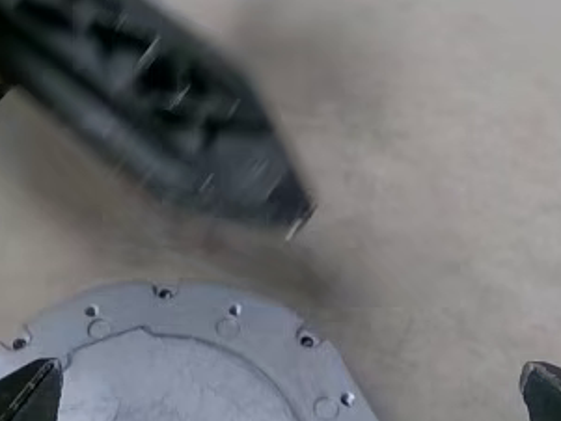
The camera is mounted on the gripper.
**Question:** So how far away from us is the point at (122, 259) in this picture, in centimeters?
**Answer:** 19.7

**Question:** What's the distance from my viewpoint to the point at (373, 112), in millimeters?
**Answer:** 244

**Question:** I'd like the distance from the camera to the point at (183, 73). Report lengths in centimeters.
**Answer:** 12.7

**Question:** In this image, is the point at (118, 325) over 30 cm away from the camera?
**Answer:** no

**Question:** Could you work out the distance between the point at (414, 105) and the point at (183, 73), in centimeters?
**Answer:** 13.6

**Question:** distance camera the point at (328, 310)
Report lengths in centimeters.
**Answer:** 19.4

